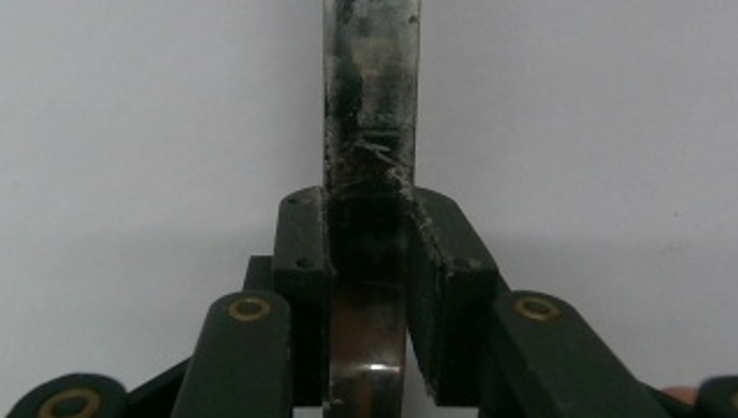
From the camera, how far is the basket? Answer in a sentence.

No basket in view, so I can't say.

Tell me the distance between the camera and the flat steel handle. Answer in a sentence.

The range from the camera to the flat steel handle is 84 millimeters.

